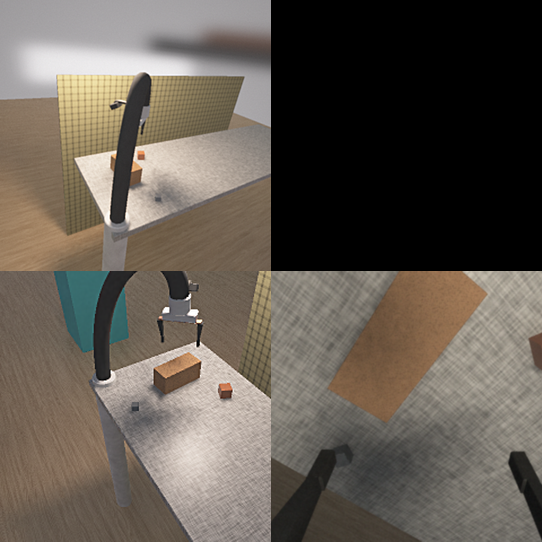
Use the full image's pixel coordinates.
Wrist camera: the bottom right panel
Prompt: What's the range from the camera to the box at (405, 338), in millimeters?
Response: about 240 millimeters

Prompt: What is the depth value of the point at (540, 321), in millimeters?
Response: about 306 millimeters

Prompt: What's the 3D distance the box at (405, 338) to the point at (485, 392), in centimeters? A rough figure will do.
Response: about 16 centimeters

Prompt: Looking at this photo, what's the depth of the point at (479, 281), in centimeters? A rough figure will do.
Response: about 29 centimeters

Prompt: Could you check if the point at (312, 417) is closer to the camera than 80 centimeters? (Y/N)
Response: Y

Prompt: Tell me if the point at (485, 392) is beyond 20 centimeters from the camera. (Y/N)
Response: Y

